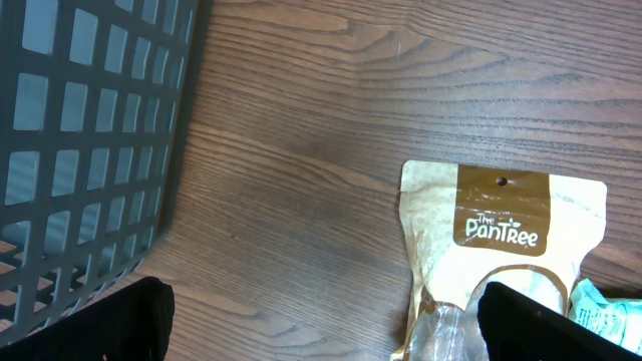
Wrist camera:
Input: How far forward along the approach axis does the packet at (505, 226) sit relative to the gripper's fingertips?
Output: Around 0.136 meters forward.
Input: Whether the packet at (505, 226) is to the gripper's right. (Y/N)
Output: Y
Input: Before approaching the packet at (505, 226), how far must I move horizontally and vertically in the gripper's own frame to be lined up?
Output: Move the gripper 0.139 meters right and 0.067 meters down.
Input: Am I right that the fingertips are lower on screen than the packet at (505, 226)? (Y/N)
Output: Y.
